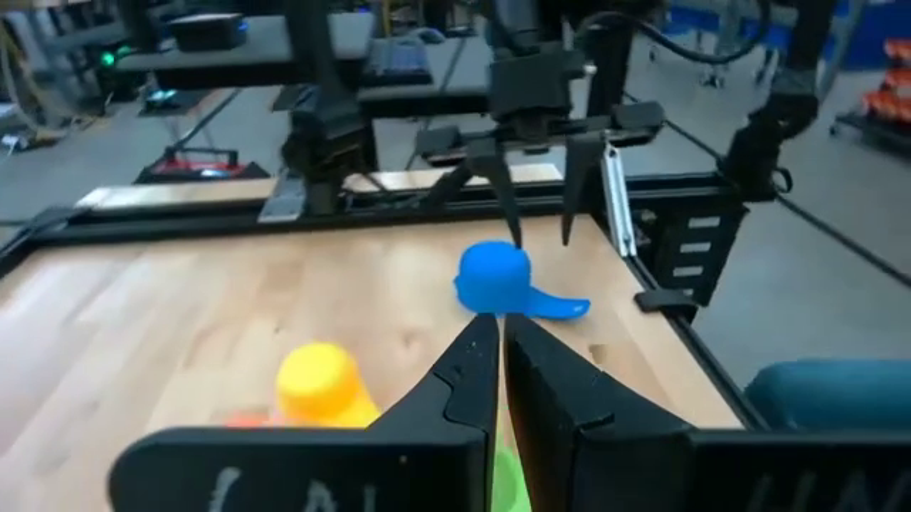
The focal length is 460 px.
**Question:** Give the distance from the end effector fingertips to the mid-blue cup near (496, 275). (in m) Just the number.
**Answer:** 0.339

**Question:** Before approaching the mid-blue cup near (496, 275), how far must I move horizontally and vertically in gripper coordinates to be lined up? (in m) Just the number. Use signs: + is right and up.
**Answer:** [0.024, -0.110]

